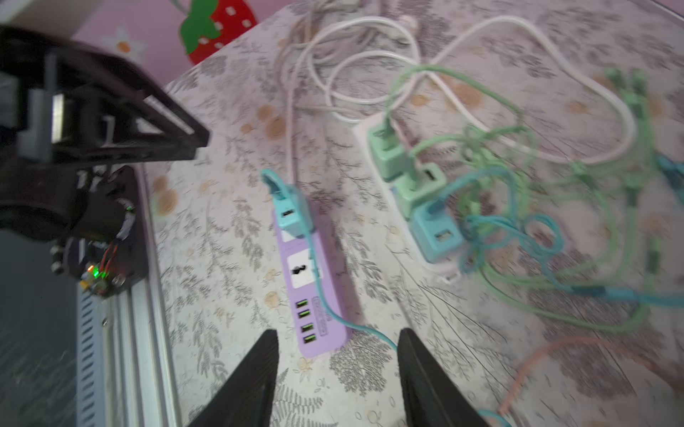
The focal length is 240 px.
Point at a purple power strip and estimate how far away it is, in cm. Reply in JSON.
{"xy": [321, 332], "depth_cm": 23.1}
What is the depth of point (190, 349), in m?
0.290
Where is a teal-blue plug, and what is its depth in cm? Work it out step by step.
Pixel: (290, 203)
Edges: (280, 178), (301, 236)
Span in pixels = √((301 − 280)² + (236 − 178)²) = 62 px
Real span ≈ 5.8 cm
Distance from the camera = focal length × real span ÷ span in pixels = 240 × 5.8 ÷ 62 = 22.5 cm
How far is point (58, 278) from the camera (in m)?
0.370
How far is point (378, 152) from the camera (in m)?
0.230
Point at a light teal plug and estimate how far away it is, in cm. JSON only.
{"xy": [414, 191], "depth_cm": 20.6}
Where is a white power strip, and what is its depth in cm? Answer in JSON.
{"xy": [445, 269], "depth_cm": 22.7}
